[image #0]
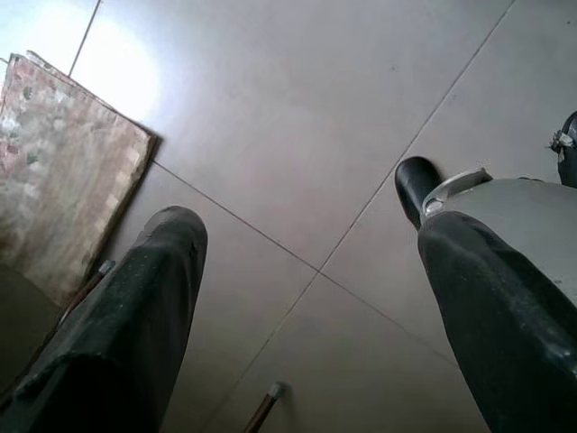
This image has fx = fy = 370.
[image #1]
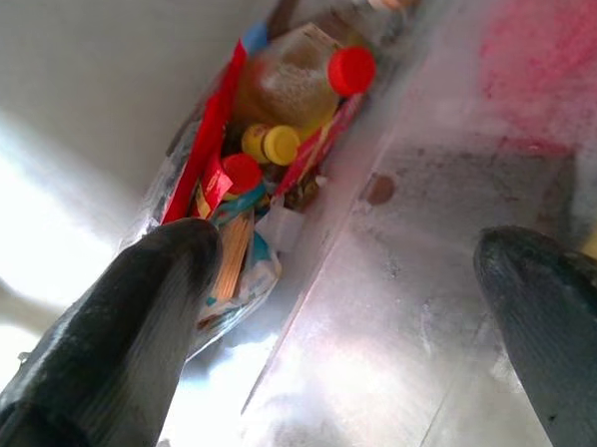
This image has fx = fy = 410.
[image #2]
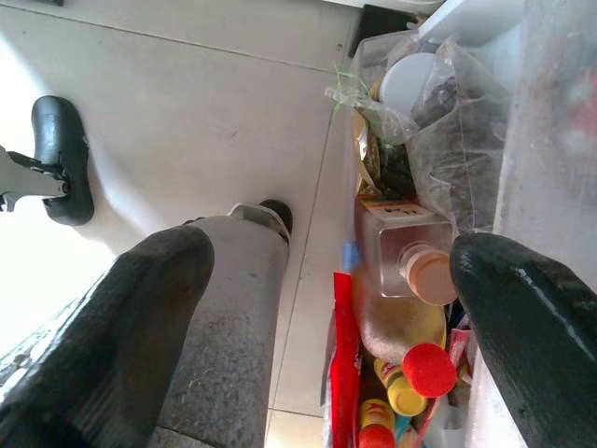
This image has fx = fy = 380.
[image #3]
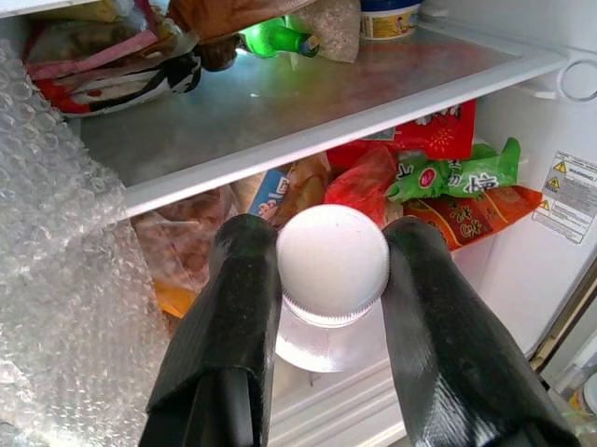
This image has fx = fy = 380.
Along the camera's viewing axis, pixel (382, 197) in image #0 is 619mm out.
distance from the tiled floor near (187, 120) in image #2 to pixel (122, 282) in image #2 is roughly 569mm
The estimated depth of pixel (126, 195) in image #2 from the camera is 612mm.
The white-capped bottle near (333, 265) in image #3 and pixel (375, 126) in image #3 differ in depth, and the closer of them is the white-capped bottle near (333, 265) in image #3.
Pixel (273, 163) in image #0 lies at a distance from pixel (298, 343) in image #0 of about 346mm.
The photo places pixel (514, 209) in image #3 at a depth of 521mm.
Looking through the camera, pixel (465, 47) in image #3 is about 492mm away.
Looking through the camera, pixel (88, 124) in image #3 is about 446mm away.
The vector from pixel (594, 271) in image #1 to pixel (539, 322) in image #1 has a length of 14mm.
